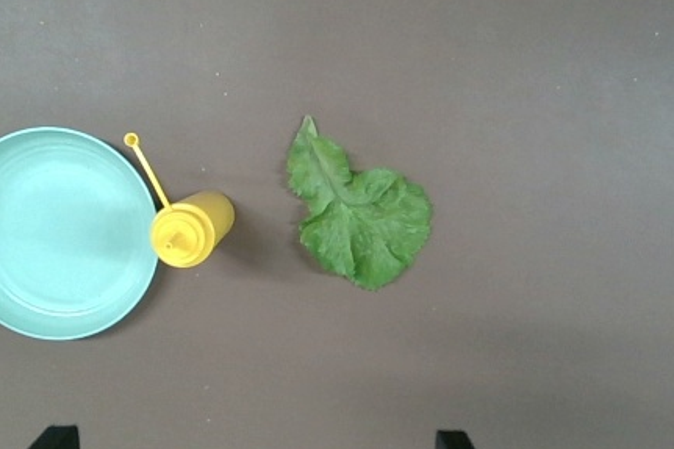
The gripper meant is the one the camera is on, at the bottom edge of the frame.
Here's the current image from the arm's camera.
> Right or left: which way to slide the gripper toward the green lettuce leaf at <366, 227>?
(A) left
(B) right
B
